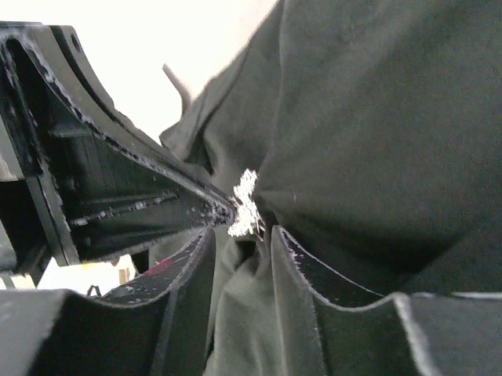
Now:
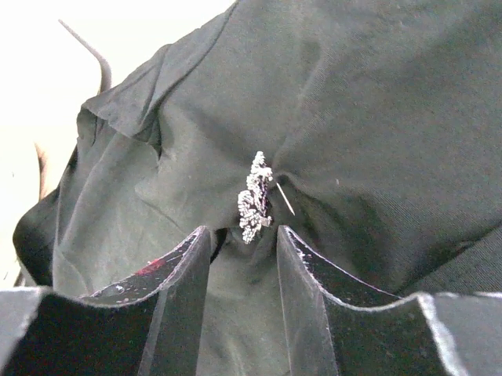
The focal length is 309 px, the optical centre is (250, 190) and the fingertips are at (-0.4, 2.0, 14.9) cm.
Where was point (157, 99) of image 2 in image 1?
[199, 128]
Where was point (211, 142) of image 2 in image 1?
[235, 163]
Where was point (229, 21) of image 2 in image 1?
[249, 52]
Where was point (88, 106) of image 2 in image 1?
[162, 137]
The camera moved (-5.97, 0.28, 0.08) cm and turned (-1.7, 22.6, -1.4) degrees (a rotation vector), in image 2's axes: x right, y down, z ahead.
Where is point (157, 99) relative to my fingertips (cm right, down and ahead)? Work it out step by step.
Match in image 1: (199, 128)
Lens distortion: small
Corrected for the turn = (199, 128) rotated by (1.7, -22.6, 1.4) degrees = (58, 104)
Disparity in x = 58 - 157 = -99 px
Pixels from centre = 58 - 250 = -192 px
Depth = (focal length * move right - pixels from centre * move ahead) / disparity = (309 * (-5.97) - (-192) * 0.08) / (-99) = (-1844.73 - (-15.36)) / (-99) = -1829.37 / (-99) = 18.5 cm
Right of the camera = (x - centre x) * depth / focal length = (157 - 250) * 18.5 / 309 = -5.6 cm
Down from the camera = (y - centre y) * depth / focal length = (99 - 190) * 18.5 / 309 = -5.4 cm
Offset = (right, down, depth) - fingertips = (-5.6, -5.4, 18.5) - (-0.4, 2.0, 14.9) = (-5.2, -7.4, 3.6) cm
Would the fingertips close on that exact spot? no
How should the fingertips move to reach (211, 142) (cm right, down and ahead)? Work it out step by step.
Match in image 1: (235, 163)
Lens distortion: small
Corrected for the turn = (235, 163) rotated by (1.7, -22.6, 1.4) degrees = (104, 148)
Disparity in x = 104 - 211 = -107 px
Pixels from centre = 104 - 250 = -146 px
Depth = (focal length * move right - pixels from centre * move ahead) / disparity = (309 * (-5.97) - (-146) * 0.08) / (-107) = (-1844.73 - (-11.68)) / (-107) = -1833.05 / (-107) = 17.1 cm
Right of the camera = (x - centre x) * depth / focal length = (211 - 250) * 17.1 / 309 = -2.2 cm
Down from the camera = (y - centre y) * depth / focal length = (142 - 190) * 17.1 / 309 = -2.7 cm
Offset = (right, down, depth) - fingertips = (-2.2, -2.7, 17.1) - (-0.4, 2.0, 14.9) = (-1.8, -4.7, 2.2) cm
Would the fingertips close on that exact spot? no
